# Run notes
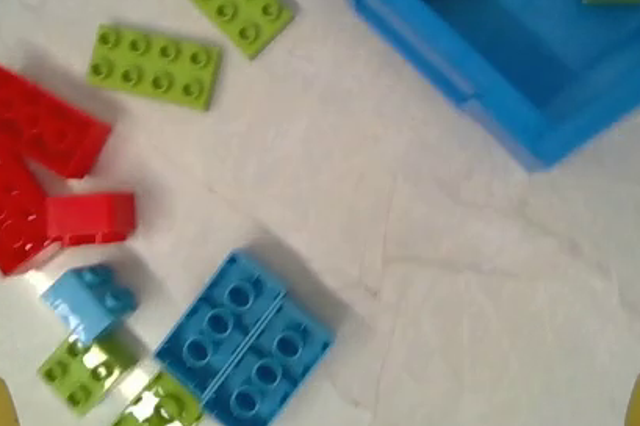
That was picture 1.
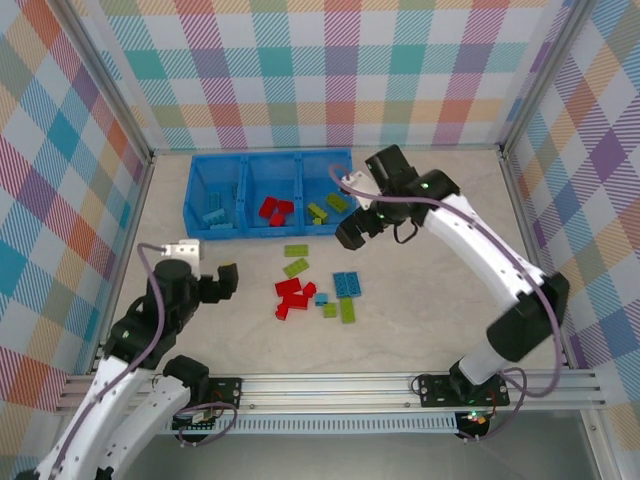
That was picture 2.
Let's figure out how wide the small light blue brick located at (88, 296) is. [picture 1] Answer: roughly 3 cm
